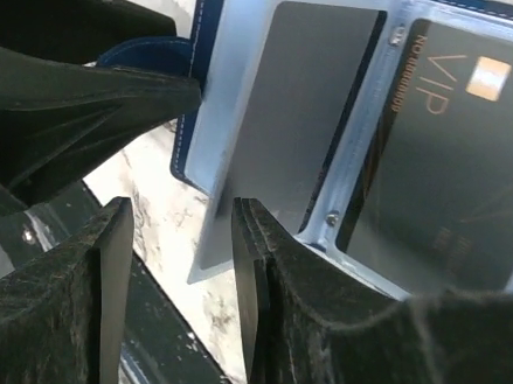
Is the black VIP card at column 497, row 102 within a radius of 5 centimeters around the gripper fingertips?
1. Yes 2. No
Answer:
2.
